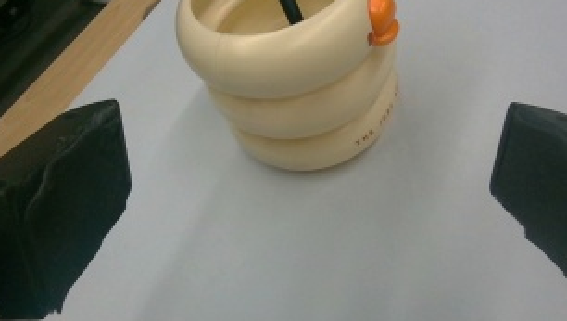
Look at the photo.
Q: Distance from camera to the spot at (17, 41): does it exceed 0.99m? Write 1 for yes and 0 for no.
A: 1
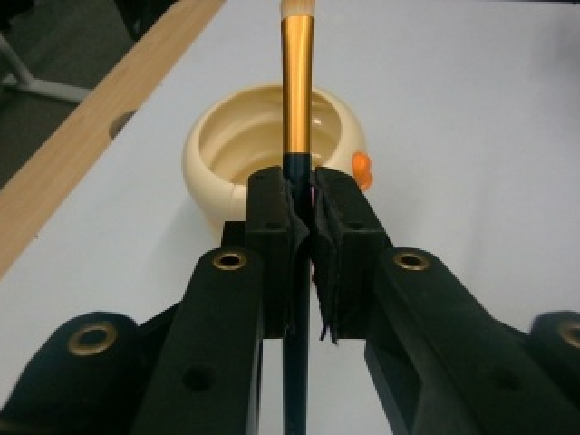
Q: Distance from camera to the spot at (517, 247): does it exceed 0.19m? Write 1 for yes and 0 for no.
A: 1
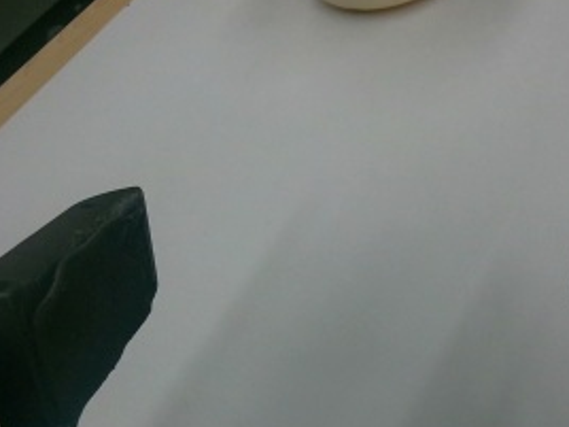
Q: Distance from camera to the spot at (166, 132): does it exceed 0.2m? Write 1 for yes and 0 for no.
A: 1
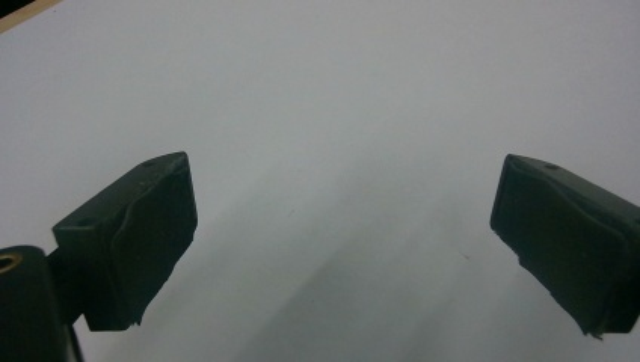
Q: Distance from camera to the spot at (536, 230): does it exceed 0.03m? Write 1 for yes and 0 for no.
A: 1
